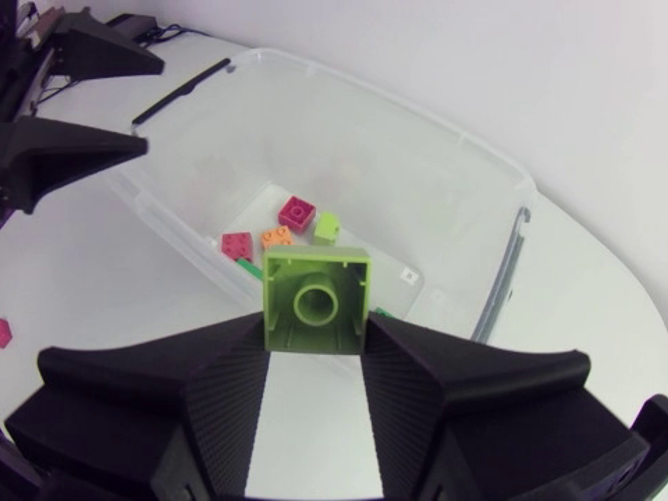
Which is farther out, the spot at (162, 45) or the spot at (283, 386)? The spot at (162, 45), it's more distant.
If I'm looking through this camera, how far away is the spot at (486, 120)? Give it in millimetres. 423 millimeters or so.
How far are the spot at (468, 25) and the spot at (486, 120) from each other? Give it in millimetres. roughly 154 millimeters
Camera-to-spot at (177, 327) range? Give it in millimetres. Depth: 304 millimeters.
Under 700 millimeters from the camera, the spot at (523, 71)? Answer yes or no. Yes
distance from camera to the spot at (176, 227)? Give it in millimetres. Roughly 164 millimeters.
Could you tell me how far apart the spot at (162, 45) and the spot at (176, 227) really are? Give it in millimetres. Straight line: 744 millimeters.
